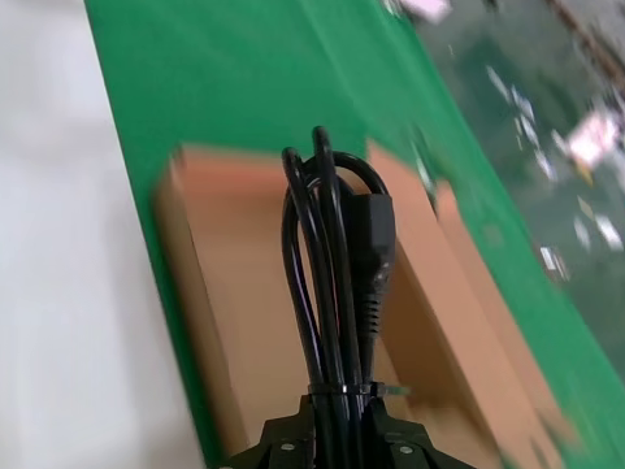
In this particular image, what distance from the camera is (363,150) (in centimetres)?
57.4

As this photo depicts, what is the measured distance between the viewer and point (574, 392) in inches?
22.39

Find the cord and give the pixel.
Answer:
(337, 286)

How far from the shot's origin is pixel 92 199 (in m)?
0.321

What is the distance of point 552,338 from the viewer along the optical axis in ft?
1.985

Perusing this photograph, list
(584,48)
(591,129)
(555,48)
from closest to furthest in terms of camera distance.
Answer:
1. (591,129)
2. (555,48)
3. (584,48)

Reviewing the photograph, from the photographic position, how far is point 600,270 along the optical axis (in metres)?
2.974

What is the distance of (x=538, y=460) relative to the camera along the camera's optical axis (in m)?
0.405

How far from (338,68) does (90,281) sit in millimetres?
454

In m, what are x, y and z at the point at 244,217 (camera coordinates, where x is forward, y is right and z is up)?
(0.398, -0.053, 0.013)

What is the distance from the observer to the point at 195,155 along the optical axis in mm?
334

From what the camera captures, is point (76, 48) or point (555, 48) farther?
point (555, 48)

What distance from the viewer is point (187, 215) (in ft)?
1.013

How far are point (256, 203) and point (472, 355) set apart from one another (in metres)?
0.214

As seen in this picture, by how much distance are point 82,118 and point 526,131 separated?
3.607m

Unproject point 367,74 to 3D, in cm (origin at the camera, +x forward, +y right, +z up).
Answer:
(68.4, 7.4, 21.6)

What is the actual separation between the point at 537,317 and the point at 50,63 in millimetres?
568

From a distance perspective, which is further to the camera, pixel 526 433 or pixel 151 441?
pixel 526 433
